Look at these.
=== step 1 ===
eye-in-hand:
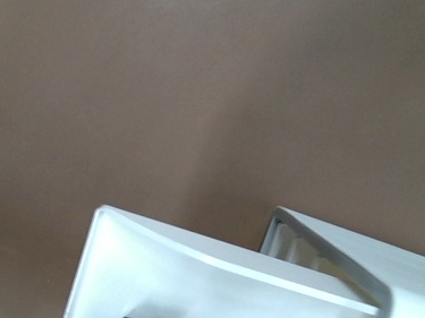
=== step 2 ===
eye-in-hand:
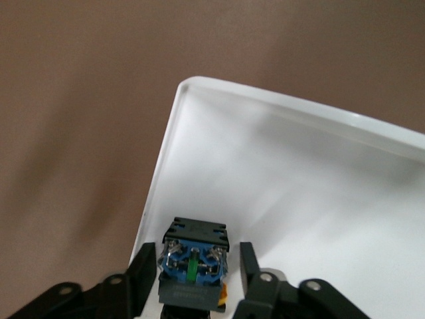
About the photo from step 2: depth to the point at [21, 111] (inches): 13.4
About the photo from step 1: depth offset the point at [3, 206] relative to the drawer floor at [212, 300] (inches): 8.8
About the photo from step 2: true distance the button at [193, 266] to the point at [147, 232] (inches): 1.8
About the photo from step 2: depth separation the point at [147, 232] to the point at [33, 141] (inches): 7.1
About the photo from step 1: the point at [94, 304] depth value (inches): 10.0
